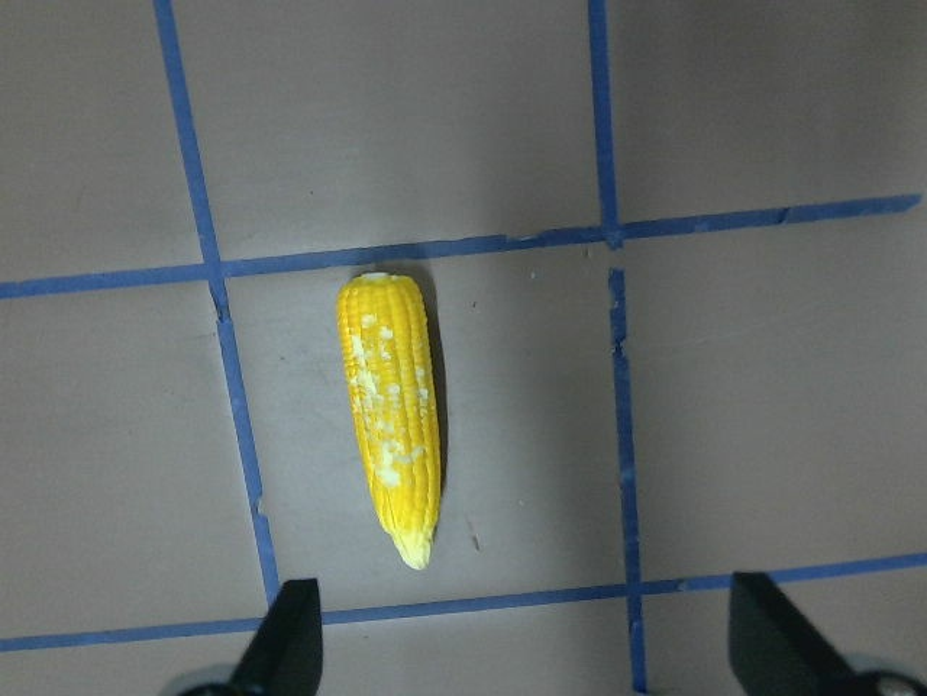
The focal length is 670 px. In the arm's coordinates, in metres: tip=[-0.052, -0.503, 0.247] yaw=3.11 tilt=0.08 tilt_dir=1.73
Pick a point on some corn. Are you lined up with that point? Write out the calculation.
Corn: at (381, 308)
Going straight down, the gripper lands at: (483, 363)
Gap right in the image ≈ -0.054 m
Gap up in the image ≈ 0.042 m
Image right, in the arm's axes = (cos(yaw), sin(yaw)) = (cos(3.11), sin(3.11)) = (-1.000, 0.032)
Image up, in the arm's axes = (-sin(yaw), cos(yaw)) = (-0.032, -1.000)
Move = gap right × image right + gap up × image up = -0.054 × (-1.000, 0.032) + 0.042 × (-0.032, -1.000) = (0.053, -0.044) m
Goal = tip + move = (-0.052, -0.503) + (0.053, -0.044) = (0.001, -0.547) m
Length of the move = √(0.053² + (-0.044)²) = 0.069 m
Lined up (within 0.02 m)? 0.069 ≥ 0.02, so no
